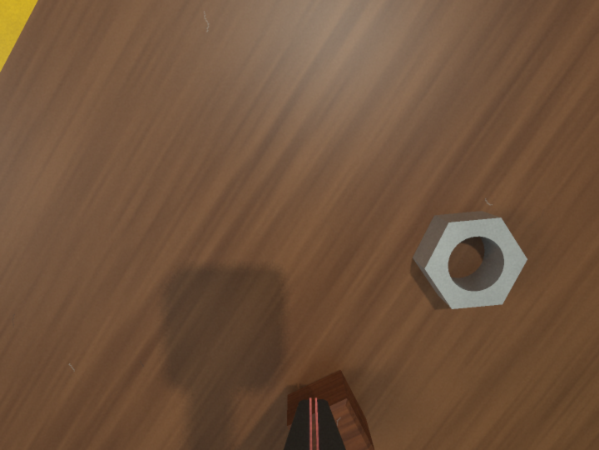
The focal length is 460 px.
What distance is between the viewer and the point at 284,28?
0.546 feet

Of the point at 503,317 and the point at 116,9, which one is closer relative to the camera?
the point at 116,9

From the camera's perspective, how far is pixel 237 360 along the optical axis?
188mm

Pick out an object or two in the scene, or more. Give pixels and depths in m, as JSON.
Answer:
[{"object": "cube", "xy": [340, 409], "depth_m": 0.166}, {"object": "nut", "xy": [491, 269], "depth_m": 0.174}]

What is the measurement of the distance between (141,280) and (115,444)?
73mm

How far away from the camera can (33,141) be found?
0.17m

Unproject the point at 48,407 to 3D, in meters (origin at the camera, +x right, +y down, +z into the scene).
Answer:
(-0.103, 0.075, 0.190)

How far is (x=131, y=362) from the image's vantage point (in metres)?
0.19

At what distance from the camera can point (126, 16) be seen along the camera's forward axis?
6.49 inches

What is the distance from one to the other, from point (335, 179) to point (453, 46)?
64mm

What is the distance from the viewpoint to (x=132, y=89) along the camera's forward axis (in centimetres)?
16.9

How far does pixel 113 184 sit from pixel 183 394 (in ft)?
0.29

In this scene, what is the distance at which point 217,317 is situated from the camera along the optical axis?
0.18 meters

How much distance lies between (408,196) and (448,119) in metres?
0.03

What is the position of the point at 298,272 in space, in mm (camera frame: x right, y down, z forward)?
(0, 19, 182)

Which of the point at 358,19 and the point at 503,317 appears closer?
the point at 358,19

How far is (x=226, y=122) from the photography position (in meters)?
0.17
